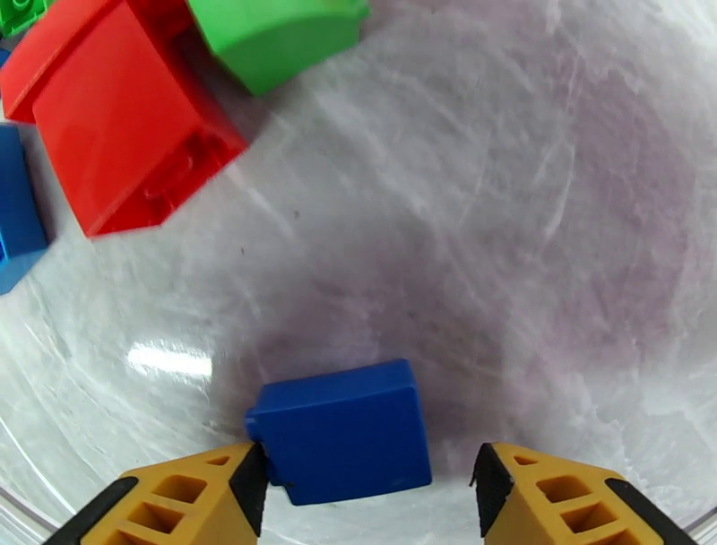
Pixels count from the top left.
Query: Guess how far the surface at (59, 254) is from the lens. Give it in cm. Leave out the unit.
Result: 8.5
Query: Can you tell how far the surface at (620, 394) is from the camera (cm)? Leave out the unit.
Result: 10.2
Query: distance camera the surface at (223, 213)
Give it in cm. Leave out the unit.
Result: 8.6
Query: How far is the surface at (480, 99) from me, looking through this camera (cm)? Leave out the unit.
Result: 8.4
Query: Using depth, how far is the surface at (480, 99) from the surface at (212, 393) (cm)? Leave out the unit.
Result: 10.4
